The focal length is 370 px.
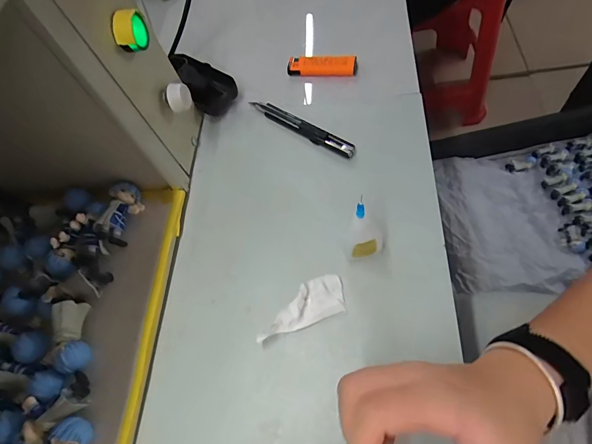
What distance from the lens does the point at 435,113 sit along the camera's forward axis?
1160 mm

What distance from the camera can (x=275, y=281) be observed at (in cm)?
33.7

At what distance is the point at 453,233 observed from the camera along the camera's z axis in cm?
81.2

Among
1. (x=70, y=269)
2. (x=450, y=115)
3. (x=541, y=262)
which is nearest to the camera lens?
(x=70, y=269)

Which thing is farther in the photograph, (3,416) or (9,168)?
(9,168)

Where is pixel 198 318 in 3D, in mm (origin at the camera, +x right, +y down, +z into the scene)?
(-87, 86, 327)

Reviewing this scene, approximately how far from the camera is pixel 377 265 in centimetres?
32.3

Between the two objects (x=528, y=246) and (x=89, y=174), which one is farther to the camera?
(x=528, y=246)

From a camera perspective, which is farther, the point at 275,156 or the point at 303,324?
the point at 275,156

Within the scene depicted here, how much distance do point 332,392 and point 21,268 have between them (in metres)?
0.315

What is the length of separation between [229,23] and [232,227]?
401 mm

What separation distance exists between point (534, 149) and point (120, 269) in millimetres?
912

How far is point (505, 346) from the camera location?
25.2 centimetres

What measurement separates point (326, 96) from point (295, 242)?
19.1 centimetres

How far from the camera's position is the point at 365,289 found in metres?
0.313

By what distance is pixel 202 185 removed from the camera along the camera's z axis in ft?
1.292

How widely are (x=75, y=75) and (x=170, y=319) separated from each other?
8.12 inches

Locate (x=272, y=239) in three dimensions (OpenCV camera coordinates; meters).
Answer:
(-0.022, 0.017, 0.356)

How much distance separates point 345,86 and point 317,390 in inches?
12.74

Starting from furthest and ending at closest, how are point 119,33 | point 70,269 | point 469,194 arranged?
point 469,194
point 70,269
point 119,33

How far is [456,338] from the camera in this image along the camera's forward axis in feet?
0.922

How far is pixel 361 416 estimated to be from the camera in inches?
7.34

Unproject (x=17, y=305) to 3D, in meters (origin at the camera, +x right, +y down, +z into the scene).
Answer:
(-0.251, 0.075, 0.331)
